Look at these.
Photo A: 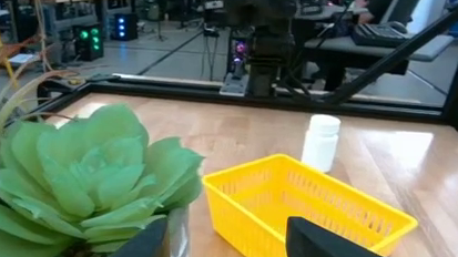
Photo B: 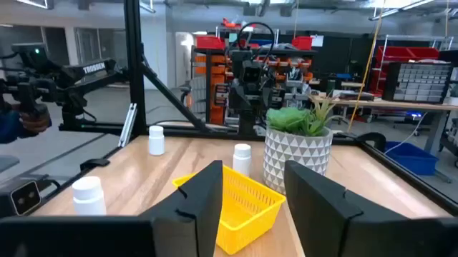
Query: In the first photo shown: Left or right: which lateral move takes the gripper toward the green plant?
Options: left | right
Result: left
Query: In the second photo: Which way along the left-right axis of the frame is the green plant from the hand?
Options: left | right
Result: right
